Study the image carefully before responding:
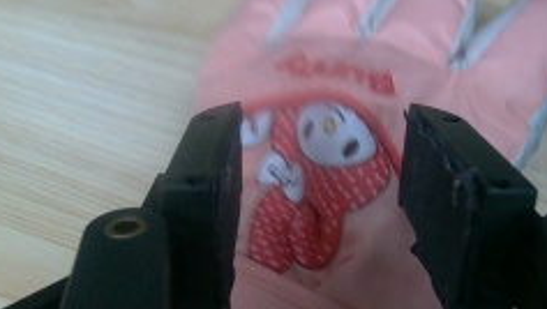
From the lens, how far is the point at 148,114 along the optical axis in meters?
0.177

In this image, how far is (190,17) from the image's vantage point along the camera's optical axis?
0.192 meters

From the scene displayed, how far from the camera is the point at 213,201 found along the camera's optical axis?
74 mm

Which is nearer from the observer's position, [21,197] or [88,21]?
[21,197]

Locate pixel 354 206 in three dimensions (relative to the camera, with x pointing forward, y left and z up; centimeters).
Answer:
(11.6, -1.9, -1.2)

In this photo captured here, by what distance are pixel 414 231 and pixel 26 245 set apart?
12.0 centimetres

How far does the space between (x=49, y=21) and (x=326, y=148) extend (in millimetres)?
128

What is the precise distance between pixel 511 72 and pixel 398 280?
0.224 feet

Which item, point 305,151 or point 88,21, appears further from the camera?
point 88,21

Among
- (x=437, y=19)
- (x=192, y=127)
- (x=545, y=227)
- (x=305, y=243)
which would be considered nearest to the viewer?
(x=545, y=227)

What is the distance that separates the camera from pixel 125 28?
189mm

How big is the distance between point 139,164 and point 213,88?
0.134ft

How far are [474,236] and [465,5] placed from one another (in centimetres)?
10.1

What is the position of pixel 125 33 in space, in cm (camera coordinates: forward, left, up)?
(18.8, 5.6, 4.6)

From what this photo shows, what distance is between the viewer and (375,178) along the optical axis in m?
0.117

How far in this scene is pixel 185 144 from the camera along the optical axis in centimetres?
8.7

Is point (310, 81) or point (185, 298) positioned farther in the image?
point (310, 81)

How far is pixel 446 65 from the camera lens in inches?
5.36

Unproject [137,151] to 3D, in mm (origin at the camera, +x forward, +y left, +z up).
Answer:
(172, 47, 1)

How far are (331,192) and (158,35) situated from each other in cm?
10.5

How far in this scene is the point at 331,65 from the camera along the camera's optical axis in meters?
0.135

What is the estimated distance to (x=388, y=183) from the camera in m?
0.117

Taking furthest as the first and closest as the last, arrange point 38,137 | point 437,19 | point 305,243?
point 38,137
point 437,19
point 305,243
